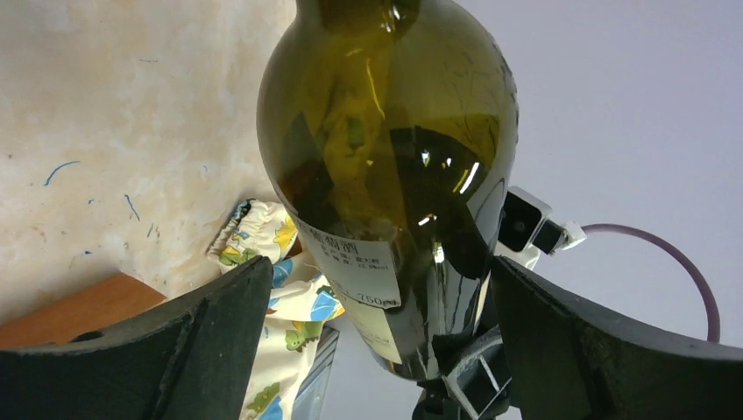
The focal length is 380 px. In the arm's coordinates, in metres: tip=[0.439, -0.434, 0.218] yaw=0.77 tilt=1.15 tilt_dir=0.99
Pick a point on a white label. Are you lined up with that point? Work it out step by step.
White label: at (354, 262)
Spot straight below the gripper: (62, 153)
Offset right in the picture ≈ -0.032 m (as if seen from straight overhead; perspective puts the point's pixel right of the landing spot)
Offset up in the picture ≈ 0.031 m (as if seen from straight overhead; perspective puts the point's pixel below the landing spot)
Picture right, in the arm's axes = (cos(yaw), sin(yaw)) = (cos(0.77), sin(0.77)) = (0.718, 0.696)
Picture up, in the arm's axes = (-sin(yaw), cos(yaw)) = (-0.696, 0.718)
Move = offset right * picture right + offset up * picture up = -0.032 * (0.718, 0.696) + 0.031 * (-0.696, 0.718) = (-0.045, 0.000) m
Target = tip + move = (0.439, -0.434) + (-0.045, 0.000) = (0.394, -0.434) m
Distance to move = sqrt((-0.045)^2 + 0.000^2) = 0.045 m
Lined up (within 0.02 m)? 0.045 >= 0.02, so no
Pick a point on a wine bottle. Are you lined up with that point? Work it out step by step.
Wine bottle: at (388, 108)
Spot straight below the gripper: (62, 153)
Offset right in the picture ≈ -0.023 m (as if seen from straight overhead; perspective puts the point's pixel right of the landing spot)
Offset up in the picture ≈ 0.074 m
Picture right, in the arm's axes = (cos(yaw), sin(yaw)) = (cos(0.77), sin(0.77)) = (0.718, 0.696)
Picture up, in the arm's axes = (-sin(yaw), cos(yaw)) = (-0.696, 0.718)
Move = offset right * picture right + offset up * picture up = -0.023 * (0.718, 0.696) + 0.074 * (-0.696, 0.718) = (-0.068, 0.037) m
Target = tip + move = (0.439, -0.434) + (-0.068, 0.037) = (0.371, -0.397) m
Distance to move = sqrt((-0.068)^2 + 0.037^2) = 0.077 m
Lined up (within 0.02 m)? 0.077 >= 0.02, so no
